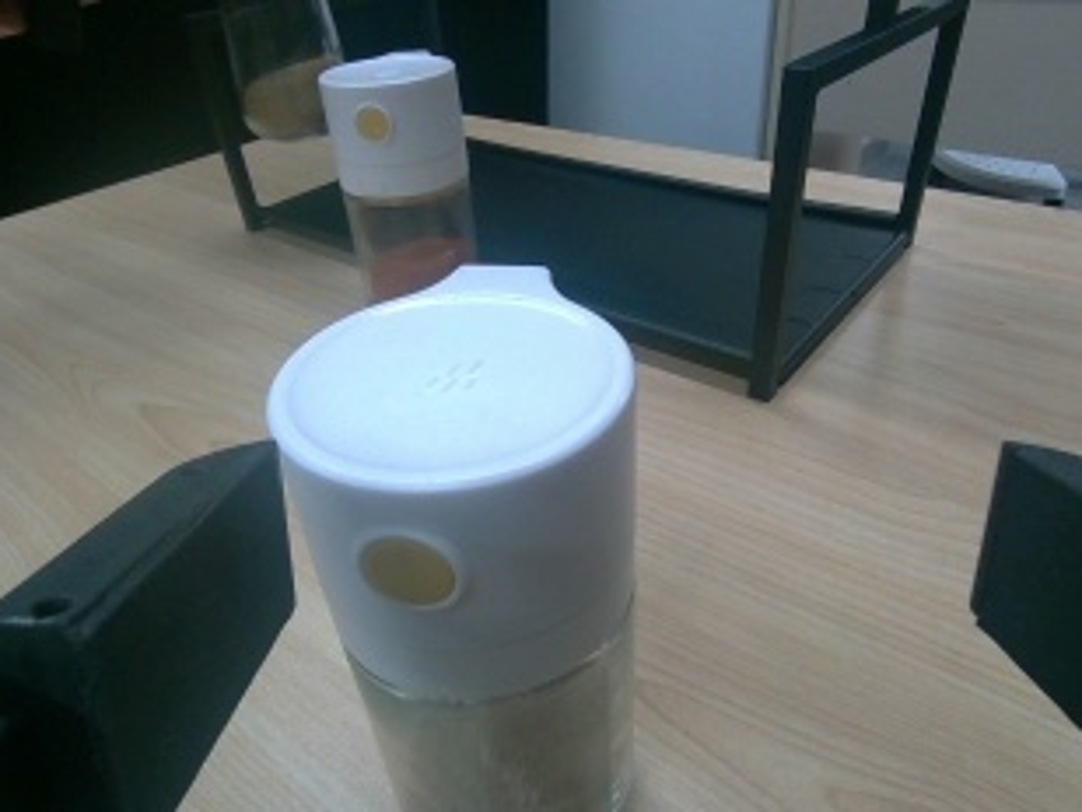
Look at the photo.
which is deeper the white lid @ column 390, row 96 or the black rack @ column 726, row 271 the black rack
